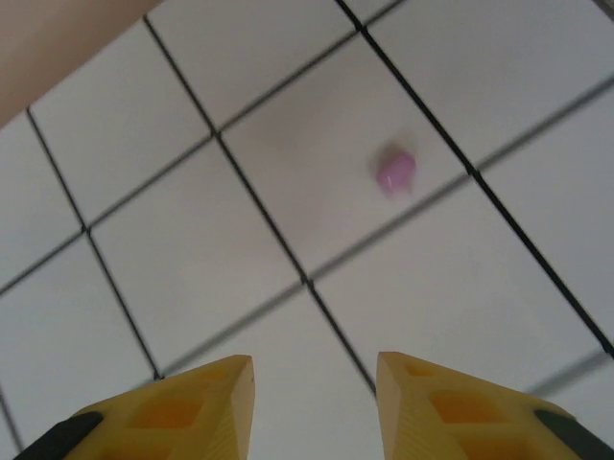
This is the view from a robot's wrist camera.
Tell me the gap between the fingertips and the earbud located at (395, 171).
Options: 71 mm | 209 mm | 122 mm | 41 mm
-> 122 mm
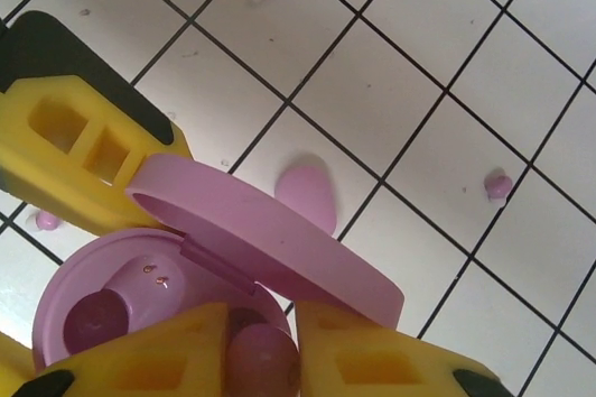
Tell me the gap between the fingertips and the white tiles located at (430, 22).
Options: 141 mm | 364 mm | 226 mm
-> 364 mm
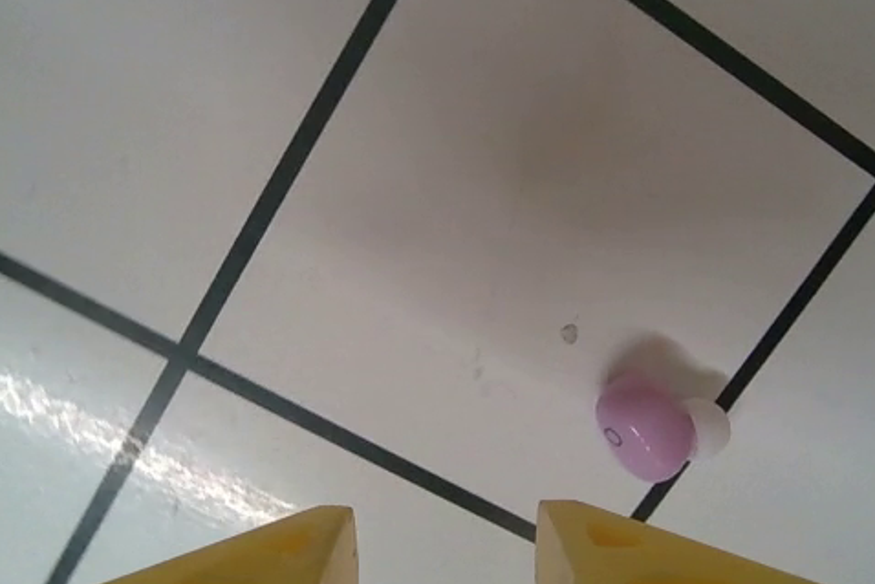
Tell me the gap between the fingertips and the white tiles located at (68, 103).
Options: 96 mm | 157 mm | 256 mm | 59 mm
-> 96 mm
